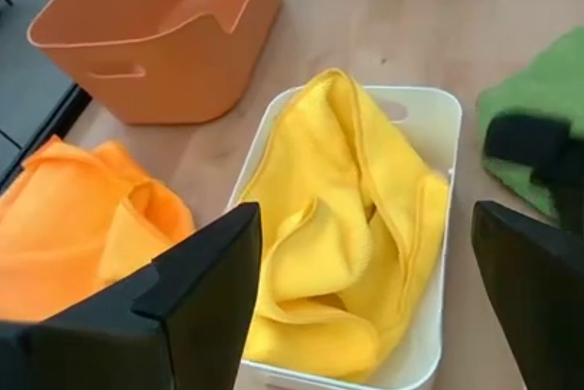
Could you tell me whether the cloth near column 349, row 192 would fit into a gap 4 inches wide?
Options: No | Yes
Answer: No
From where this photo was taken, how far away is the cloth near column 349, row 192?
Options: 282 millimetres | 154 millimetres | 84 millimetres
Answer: 282 millimetres
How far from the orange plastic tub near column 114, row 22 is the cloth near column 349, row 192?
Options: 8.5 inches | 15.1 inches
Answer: 15.1 inches
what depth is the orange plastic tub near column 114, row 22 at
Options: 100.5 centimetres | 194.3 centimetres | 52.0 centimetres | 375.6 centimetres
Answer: 52.0 centimetres
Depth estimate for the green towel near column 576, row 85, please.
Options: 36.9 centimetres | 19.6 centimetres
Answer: 36.9 centimetres
